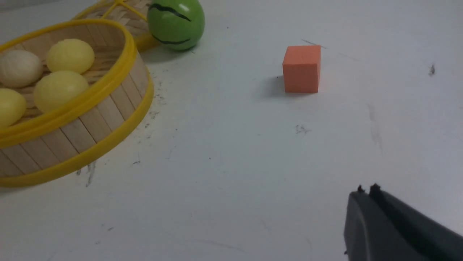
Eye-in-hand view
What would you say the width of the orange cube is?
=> 36 millimeters
